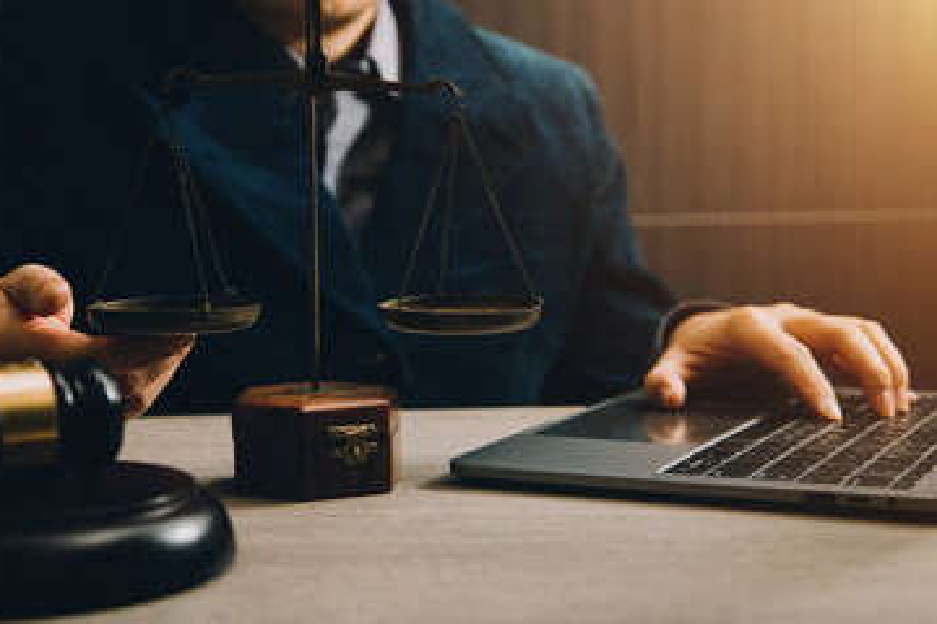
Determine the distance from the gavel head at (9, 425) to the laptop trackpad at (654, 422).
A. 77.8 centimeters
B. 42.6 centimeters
B.
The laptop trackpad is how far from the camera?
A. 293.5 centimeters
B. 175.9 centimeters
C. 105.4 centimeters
C.
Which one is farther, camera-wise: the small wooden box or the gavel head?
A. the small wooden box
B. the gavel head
A.
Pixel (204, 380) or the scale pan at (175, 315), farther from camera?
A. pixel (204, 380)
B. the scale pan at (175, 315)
A.
